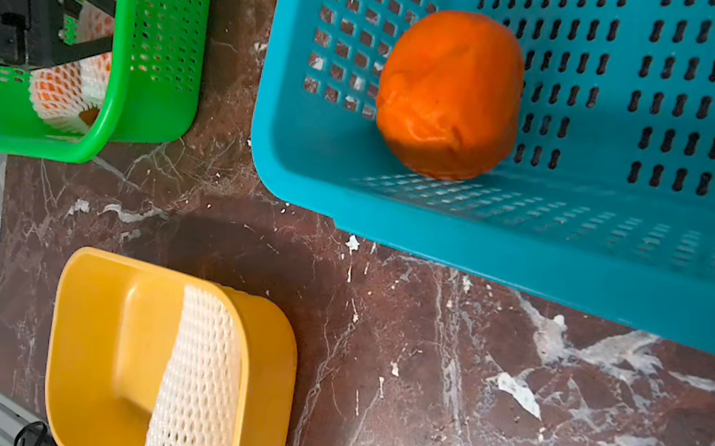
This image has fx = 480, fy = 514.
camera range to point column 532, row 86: 26.8 cm
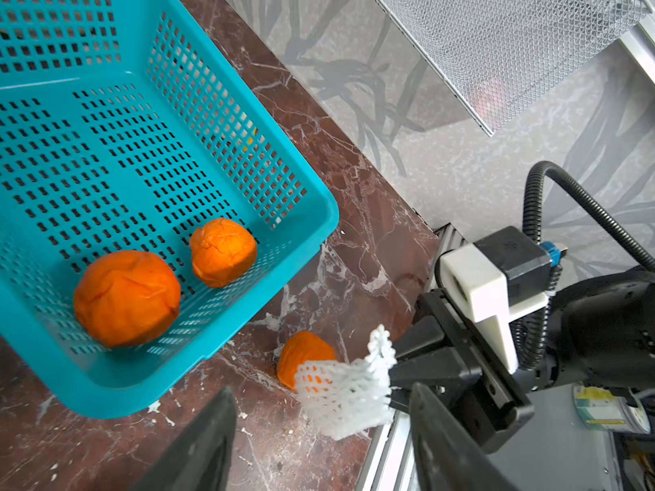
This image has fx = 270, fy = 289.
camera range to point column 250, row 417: 27.5 cm
